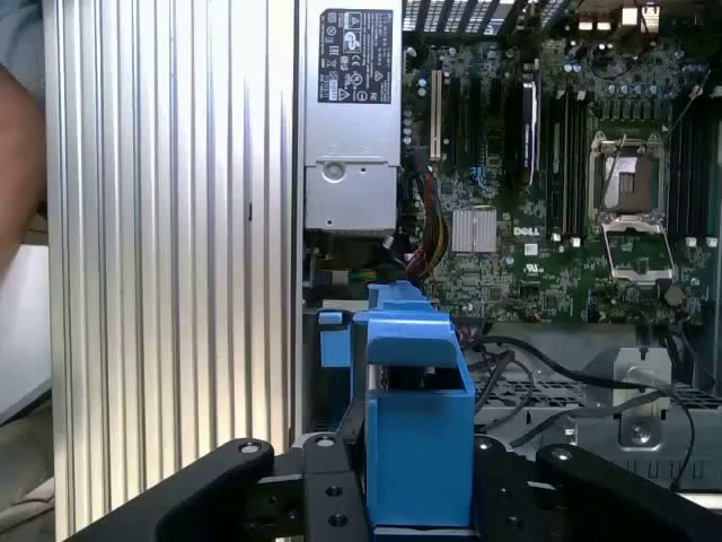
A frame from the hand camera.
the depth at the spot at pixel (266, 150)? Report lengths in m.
0.468 m
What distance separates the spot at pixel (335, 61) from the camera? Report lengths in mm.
306 mm
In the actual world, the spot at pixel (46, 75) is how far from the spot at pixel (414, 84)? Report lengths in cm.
38.4 cm
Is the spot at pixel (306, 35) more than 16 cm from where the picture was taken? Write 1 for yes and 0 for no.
1
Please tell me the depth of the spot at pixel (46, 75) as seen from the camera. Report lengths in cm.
46.3 cm
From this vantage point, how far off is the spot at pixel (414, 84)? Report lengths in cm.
44.1 cm
